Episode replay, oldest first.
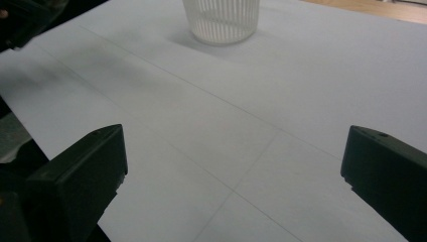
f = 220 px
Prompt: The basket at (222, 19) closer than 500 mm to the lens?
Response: Yes

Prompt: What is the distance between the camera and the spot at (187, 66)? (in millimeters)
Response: 351

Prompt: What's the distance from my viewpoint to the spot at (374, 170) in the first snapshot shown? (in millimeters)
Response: 78

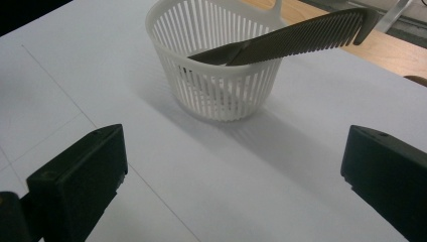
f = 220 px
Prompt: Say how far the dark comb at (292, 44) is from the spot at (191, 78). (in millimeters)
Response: 88

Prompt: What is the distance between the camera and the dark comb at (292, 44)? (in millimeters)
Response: 152

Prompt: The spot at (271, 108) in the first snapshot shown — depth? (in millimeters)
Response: 279

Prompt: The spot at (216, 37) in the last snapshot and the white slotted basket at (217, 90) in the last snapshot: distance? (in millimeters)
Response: 109

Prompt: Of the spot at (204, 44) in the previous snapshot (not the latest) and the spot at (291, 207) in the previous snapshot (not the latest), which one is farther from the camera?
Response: spot at (204, 44) in the previous snapshot (not the latest)

